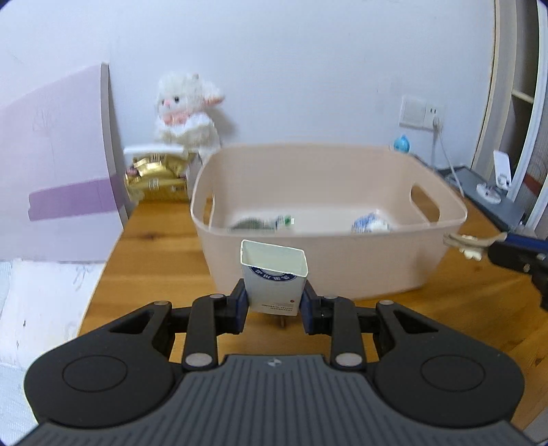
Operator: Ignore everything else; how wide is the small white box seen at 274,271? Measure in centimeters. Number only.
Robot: 3.0
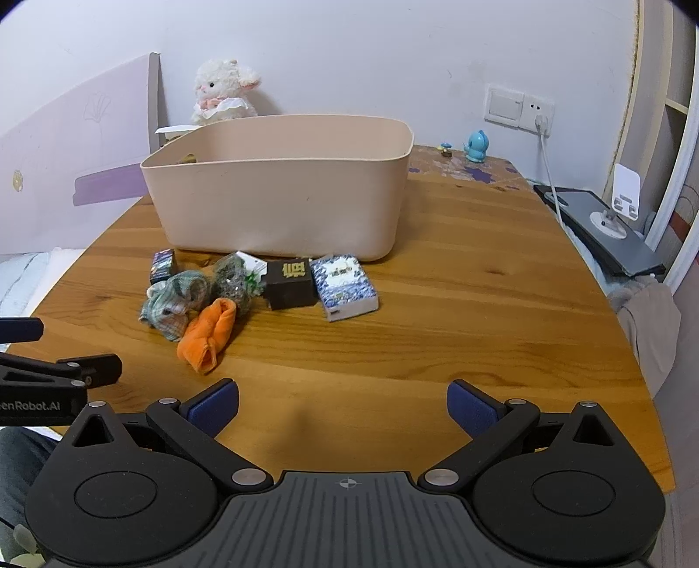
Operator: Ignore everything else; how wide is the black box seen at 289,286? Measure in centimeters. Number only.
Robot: 4.3
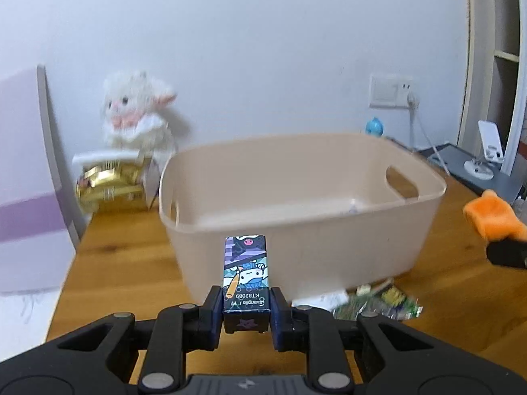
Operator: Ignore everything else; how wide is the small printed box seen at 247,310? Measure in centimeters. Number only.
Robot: 2.2
